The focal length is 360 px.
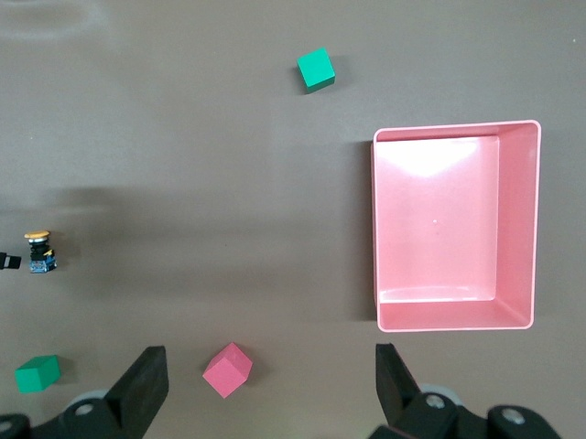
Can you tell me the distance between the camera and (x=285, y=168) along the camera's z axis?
25.42 inches

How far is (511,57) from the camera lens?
0.588m

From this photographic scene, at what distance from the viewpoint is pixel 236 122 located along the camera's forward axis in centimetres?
64.0

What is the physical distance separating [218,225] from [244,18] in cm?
37.1

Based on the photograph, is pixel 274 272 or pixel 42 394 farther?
pixel 42 394

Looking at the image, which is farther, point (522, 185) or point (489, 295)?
point (489, 295)

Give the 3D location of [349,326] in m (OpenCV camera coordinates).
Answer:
(0.104, 0.204, 0.678)

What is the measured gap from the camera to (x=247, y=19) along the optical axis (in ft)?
2.013

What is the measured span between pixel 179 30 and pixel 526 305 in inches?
29.68

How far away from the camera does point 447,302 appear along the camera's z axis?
652mm

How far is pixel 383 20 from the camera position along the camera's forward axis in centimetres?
59.6

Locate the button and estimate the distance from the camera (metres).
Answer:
(38,251), 0.671 metres

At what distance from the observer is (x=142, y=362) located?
0.133m

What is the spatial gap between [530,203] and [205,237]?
0.557m

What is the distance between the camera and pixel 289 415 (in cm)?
71.4

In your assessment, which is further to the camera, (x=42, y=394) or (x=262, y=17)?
(x=42, y=394)

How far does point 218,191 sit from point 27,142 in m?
0.385

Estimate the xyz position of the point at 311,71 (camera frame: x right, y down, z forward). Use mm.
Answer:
(27, -241, 571)
